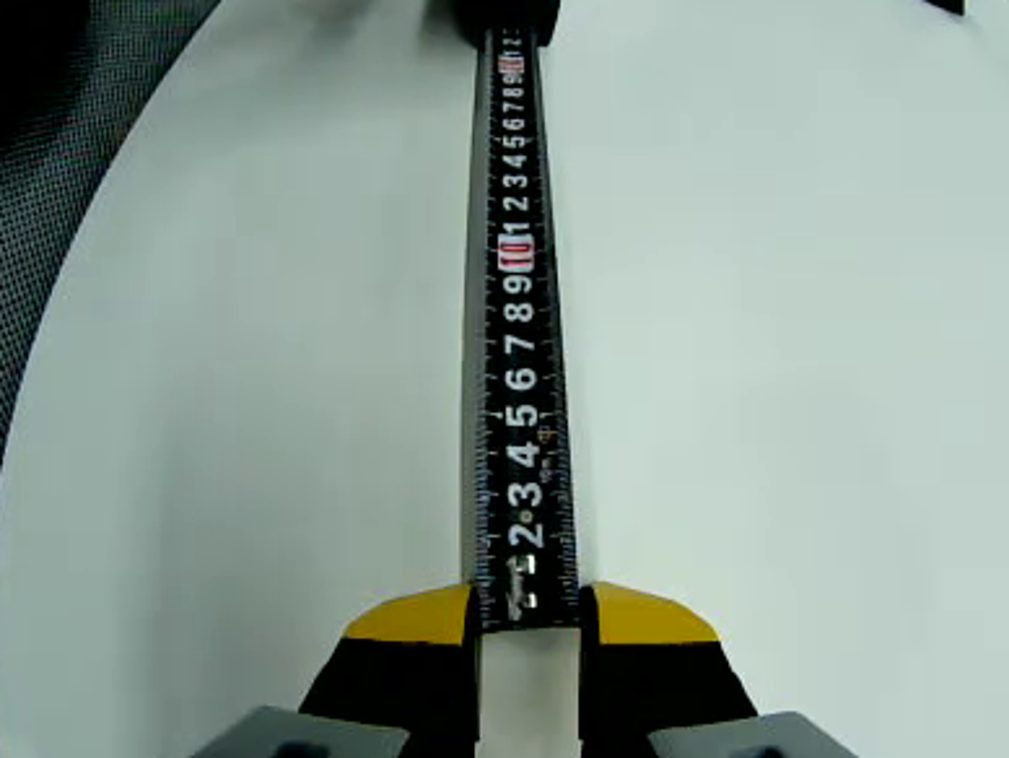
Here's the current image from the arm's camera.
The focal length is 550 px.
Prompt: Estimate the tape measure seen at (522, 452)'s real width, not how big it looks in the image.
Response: 2.3 cm

